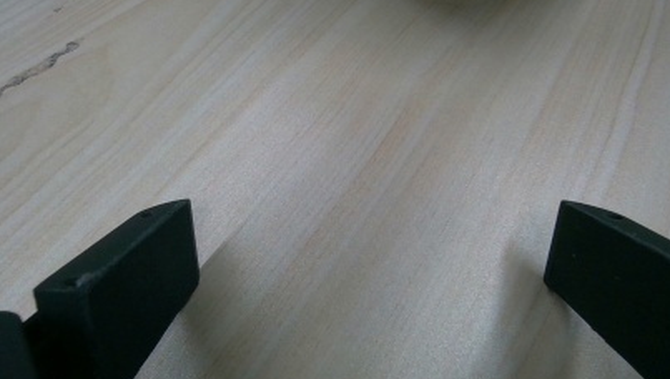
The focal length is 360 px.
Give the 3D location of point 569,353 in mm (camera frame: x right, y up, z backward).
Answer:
(61, -43, -93)

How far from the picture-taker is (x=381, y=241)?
0.106 meters

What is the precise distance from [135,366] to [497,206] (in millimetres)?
102

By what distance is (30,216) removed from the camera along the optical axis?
0.359 feet

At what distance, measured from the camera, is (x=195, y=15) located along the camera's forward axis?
148 millimetres

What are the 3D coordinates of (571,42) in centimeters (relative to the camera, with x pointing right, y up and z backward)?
(9.5, 5.9, -14.2)

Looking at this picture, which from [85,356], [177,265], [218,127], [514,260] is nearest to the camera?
[85,356]

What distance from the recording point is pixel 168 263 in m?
0.076

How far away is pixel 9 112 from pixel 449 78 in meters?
0.157

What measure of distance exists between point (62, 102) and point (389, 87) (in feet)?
0.385

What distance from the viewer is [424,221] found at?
0.358 feet

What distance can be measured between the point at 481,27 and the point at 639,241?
0.362 feet

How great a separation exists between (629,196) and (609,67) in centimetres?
5.6

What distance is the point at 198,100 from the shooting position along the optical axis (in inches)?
5.07

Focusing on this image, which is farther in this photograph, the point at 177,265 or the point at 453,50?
the point at 453,50

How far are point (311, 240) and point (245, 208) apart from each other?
0.023 m

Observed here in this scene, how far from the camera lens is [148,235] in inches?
2.75

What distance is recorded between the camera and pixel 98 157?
0.119 m

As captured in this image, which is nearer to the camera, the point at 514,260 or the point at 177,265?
the point at 177,265

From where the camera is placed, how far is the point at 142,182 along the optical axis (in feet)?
0.376

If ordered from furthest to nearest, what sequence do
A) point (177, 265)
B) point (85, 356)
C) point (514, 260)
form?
point (514, 260)
point (177, 265)
point (85, 356)

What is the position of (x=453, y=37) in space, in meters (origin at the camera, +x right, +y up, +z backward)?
(0.047, 0.061, -0.142)

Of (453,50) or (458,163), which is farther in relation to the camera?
(453,50)
